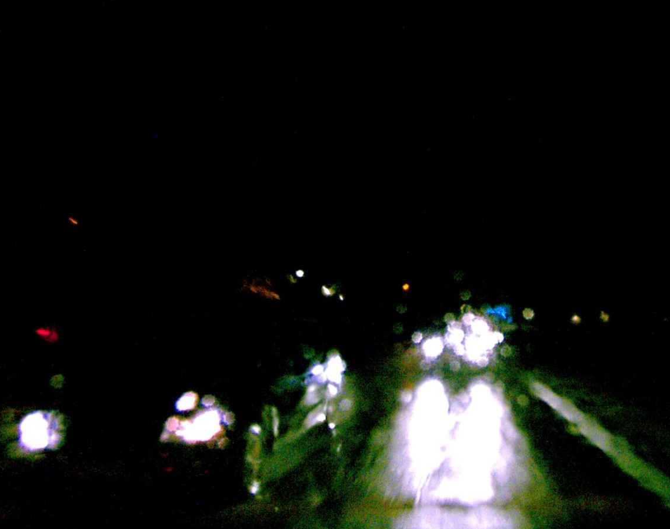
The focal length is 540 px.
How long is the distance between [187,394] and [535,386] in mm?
9004

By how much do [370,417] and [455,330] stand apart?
27.9 ft

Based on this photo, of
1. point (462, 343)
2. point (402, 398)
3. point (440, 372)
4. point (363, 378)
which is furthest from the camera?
point (462, 343)

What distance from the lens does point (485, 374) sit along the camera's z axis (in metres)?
13.5

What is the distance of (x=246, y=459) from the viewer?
15.1ft

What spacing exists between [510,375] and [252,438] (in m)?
9.65

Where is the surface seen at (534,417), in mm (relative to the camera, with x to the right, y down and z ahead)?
(3086, 2369, 7831)

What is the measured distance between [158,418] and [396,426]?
4.65 metres

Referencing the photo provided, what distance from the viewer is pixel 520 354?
1768 centimetres

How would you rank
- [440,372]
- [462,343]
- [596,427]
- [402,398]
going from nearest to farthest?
1. [596,427]
2. [402,398]
3. [440,372]
4. [462,343]

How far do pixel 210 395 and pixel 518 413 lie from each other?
548 cm

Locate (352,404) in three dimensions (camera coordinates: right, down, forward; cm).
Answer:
(33, 284, 1078)

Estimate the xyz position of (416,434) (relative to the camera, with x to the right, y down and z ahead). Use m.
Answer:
(1.17, 2.50, 7.66)

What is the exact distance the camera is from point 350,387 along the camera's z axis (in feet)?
45.4

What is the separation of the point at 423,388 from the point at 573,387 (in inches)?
166

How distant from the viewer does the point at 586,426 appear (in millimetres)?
6614

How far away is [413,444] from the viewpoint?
22.7 feet

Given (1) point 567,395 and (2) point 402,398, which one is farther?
(2) point 402,398

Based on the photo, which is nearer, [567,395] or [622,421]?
[622,421]

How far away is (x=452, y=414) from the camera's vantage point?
8.41 meters

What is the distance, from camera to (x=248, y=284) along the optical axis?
3767 cm

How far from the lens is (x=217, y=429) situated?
445cm
